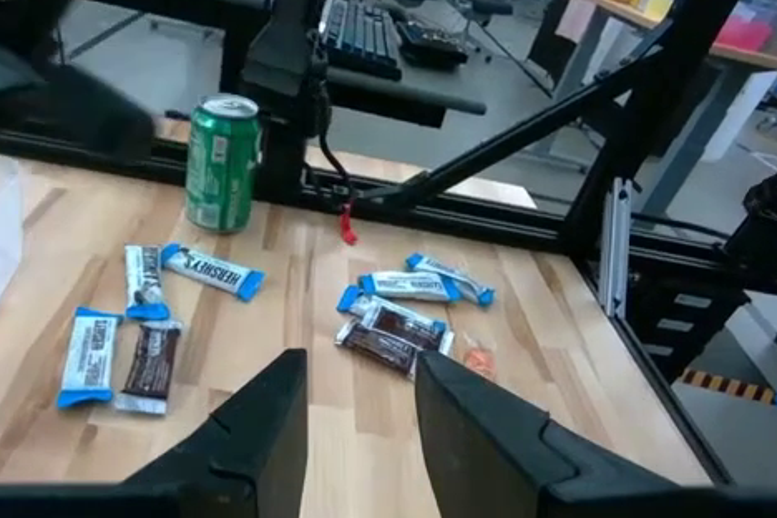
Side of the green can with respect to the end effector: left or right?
Left.
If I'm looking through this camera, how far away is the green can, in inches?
About 18.5 inches.
